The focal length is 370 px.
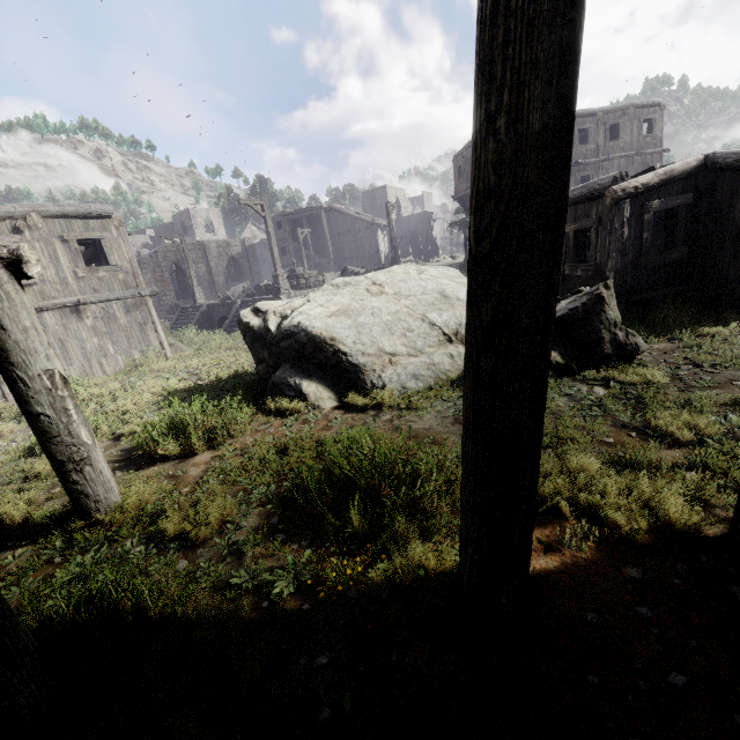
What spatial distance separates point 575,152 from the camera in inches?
928

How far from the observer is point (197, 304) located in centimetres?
2461

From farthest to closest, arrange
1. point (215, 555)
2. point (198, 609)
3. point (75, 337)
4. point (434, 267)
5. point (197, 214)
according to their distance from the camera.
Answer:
point (197, 214)
point (75, 337)
point (434, 267)
point (215, 555)
point (198, 609)

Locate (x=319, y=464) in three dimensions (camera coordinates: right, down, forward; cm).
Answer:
(-60, 113, 442)

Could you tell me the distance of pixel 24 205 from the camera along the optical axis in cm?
1132

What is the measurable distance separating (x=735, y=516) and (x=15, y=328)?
6.06 m

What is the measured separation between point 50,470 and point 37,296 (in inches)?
348

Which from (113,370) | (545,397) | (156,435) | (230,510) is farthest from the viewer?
(113,370)

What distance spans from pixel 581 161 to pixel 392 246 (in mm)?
12703

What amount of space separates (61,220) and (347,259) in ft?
108

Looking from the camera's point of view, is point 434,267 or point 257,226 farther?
point 257,226

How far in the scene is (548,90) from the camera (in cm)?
150

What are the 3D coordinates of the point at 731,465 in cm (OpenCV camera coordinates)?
(330, 87, 338)

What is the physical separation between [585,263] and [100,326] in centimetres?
1562

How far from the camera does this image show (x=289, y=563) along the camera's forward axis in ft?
9.83

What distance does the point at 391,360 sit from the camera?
700 centimetres

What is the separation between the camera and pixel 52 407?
3.65 meters

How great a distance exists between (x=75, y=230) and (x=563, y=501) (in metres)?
15.7

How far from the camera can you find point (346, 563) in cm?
288

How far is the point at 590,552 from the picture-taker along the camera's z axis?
9.33ft

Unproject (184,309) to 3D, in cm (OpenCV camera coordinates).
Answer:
(-1296, -424, 2584)

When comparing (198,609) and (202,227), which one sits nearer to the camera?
(198,609)

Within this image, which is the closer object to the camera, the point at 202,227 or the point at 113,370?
the point at 113,370
